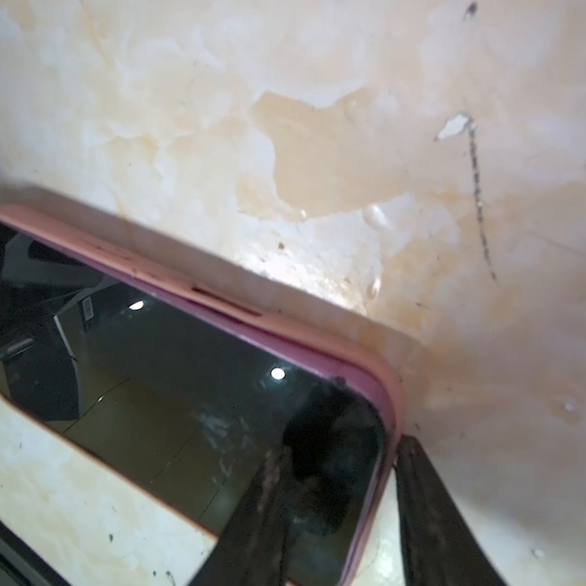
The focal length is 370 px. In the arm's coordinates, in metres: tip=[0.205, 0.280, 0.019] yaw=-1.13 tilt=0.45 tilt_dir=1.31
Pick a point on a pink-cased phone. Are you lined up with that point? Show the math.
Pink-cased phone: at (333, 358)
Spot straight below the gripper: (337, 460)
Offset right in the image ≈ -0.002 m
Offset up in the image ≈ 0.024 m
Image right, in the arm's axes = (cos(yaw), sin(yaw)) = (cos(-1.13), sin(-1.13)) = (0.427, -0.904)
Image up, in the arm's axes = (-sin(yaw), cos(yaw)) = (0.904, 0.427)
Move = offset right × image right + offset up × image up = -0.002 × (0.427, -0.904) + 0.024 × (0.904, 0.427) = (0.021, 0.012) m
Goal = tip + move = (0.205, 0.280) + (0.021, 0.012) = (0.226, 0.292) m
Length of the move = √(0.021² + 0.012²) = 0.024 m
Lined up (within 0.02 m)? 0.024 ≥ 0.02, so no
